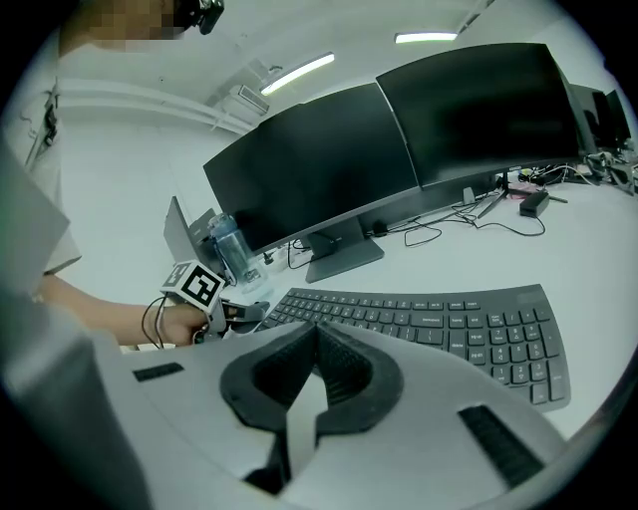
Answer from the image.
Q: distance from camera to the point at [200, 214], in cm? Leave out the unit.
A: 155.4
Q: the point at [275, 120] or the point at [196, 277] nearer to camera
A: point at [196, 277]
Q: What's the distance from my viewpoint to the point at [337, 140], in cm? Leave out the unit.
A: 31.9
